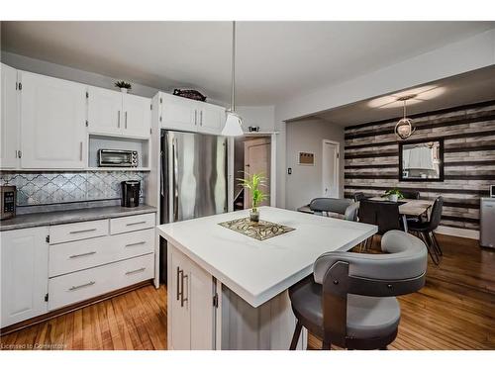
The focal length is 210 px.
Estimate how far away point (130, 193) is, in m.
2.463
